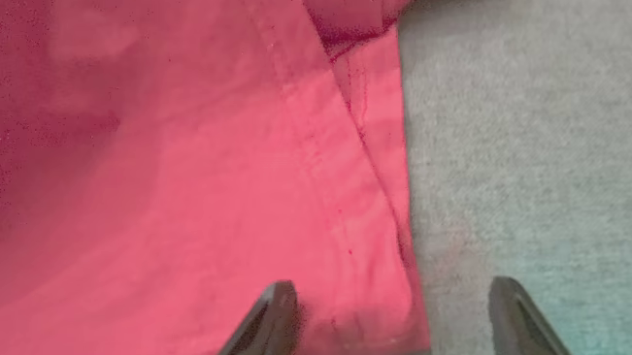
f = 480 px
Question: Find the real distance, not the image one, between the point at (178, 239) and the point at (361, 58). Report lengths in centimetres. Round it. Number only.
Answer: 8

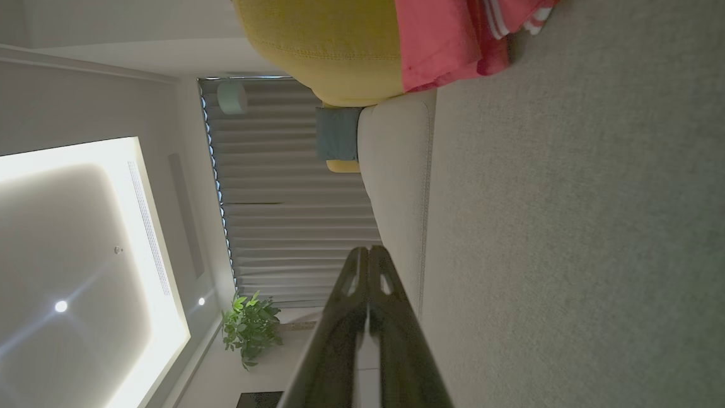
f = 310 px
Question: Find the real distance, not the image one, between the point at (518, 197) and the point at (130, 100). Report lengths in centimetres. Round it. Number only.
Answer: 352

